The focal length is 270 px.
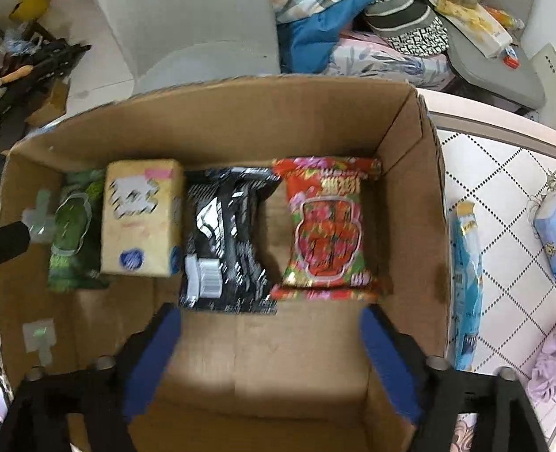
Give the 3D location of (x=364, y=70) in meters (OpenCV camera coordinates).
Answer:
(0.259, -0.458, 0.684)

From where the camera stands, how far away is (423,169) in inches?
5.11

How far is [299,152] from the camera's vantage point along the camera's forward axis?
21.1 centimetres

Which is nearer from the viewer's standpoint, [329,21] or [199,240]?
[199,240]

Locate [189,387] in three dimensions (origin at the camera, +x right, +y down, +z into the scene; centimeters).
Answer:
(-8.3, 15.2, 21.5)

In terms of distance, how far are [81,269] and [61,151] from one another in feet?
0.347

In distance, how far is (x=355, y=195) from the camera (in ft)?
0.606

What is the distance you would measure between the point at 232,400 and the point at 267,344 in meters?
0.067

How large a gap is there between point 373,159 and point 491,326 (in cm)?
21.5

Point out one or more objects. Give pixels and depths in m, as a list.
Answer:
- cardboard box (228,124): 0.170 m
- yellow tissue pack (142,221): 0.189 m

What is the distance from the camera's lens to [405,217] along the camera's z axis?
158mm

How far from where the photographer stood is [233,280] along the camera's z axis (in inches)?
8.05

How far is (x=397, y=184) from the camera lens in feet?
0.552

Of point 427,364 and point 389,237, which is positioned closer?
point 427,364

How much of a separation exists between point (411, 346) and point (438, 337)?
4.8 cm

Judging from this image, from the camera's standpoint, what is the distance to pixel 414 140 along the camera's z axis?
5.30 inches

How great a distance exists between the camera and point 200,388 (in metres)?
0.214

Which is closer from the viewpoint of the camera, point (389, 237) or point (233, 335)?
point (389, 237)
